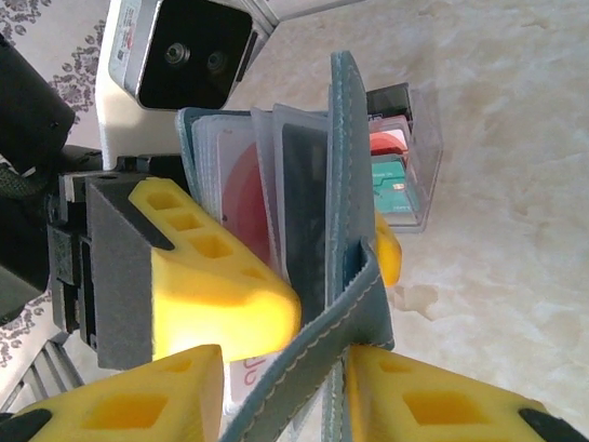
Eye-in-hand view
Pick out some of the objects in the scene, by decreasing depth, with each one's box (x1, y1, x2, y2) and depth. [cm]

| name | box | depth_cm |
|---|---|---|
| teal card | [372, 155, 413, 214] | 37.7 |
| clear plastic box | [367, 83, 443, 232] | 37.2 |

